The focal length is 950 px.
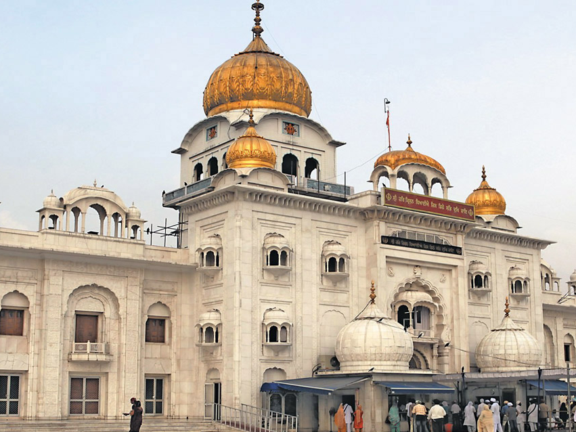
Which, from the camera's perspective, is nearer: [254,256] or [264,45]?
[254,256]

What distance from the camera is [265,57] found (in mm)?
38024

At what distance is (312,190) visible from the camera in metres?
35.3

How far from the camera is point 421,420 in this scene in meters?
27.9

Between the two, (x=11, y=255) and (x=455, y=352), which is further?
(x=455, y=352)

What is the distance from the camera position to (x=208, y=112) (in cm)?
3866

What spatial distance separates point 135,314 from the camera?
3108 cm

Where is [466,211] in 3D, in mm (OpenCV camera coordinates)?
(7027, -174, 37201)

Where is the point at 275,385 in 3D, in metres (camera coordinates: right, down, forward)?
(-0.41, 5.47, 30.56)

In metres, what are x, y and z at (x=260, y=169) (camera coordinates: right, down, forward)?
(-0.93, -1.60, 32.66)

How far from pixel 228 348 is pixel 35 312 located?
20.4ft

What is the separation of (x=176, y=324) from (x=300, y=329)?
4.33 meters

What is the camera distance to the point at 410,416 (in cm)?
3053

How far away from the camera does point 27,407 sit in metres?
28.7

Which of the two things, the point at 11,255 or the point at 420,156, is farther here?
the point at 420,156

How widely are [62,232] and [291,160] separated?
10.4 meters

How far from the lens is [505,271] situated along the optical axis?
4011cm

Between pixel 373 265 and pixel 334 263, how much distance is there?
155cm

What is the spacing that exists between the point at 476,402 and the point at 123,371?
12.9 metres

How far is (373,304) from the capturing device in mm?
32216

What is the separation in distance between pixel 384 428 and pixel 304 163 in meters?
11.3
